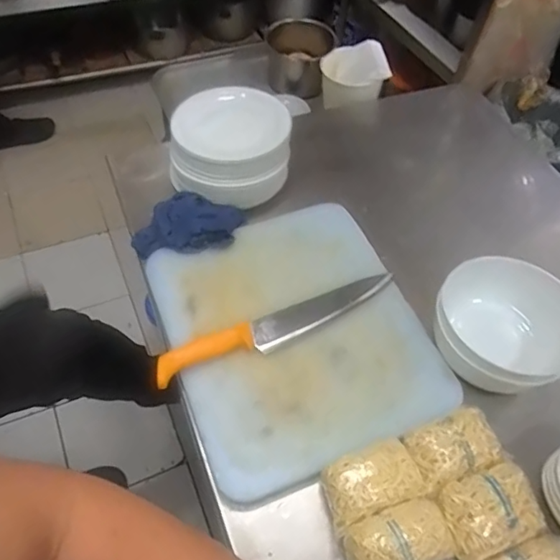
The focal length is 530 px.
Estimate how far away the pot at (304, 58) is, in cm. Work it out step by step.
Edges: (304, 18), (304, 99)
True size: about 17.8 cm
Apparent size = 99 - 18 = 81 px
Depth = focal length * true size / apparent size = 530 * 17.8 / 81 = 116.5 cm
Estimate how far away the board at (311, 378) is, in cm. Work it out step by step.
Edges: (239, 227), (337, 458)
True size: about 35.0 cm
Apparent size = sqrt((337 - 239)^2 + (458 - 227)^2) = 251 px
Depth = focal length * true size / apparent size = 530 * 35.0 / 251 = 73.9 cm
